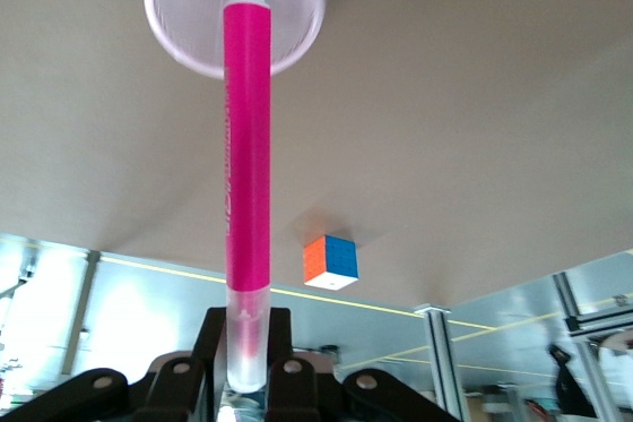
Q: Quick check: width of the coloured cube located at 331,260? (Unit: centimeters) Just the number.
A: 8.4
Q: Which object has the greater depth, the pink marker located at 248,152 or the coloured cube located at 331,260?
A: coloured cube
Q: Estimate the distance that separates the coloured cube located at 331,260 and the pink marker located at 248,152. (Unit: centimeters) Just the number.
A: 55.4
